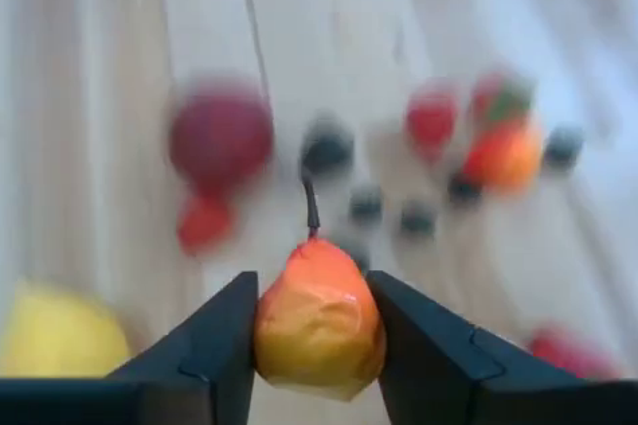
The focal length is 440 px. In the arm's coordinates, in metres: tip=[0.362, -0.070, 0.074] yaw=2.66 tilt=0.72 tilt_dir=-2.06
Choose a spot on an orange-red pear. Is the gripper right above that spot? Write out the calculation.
Orange-red pear: pixel (317, 326)
Spot straight below the gripper: (318, 291)
Gap right in the picture ≈ -0.002 m
Gap up in the picture ≈ -0.011 m
Picture right, in the arm's axes = (cos(yaw), sin(yaw)) = (cos(2.66), sin(2.66)) = (-0.886, 0.463)
Picture up, in the arm's axes = (-sin(yaw), cos(yaw)) = (-0.463, -0.886)
Move = gap right · picture right + gap up · picture up = -0.002 · (-0.886, 0.463) + (-0.011) · (-0.463, -0.886) = (0.007, 0.009) m
New position = tip + move = (0.362, -0.070) + (0.007, 0.009) = (0.369, -0.061) m
Length of the move = √(0.007² + 0.009²) = 0.011 m
Lined up (within 0.02 m)? 0.011 < 0.02, so yes
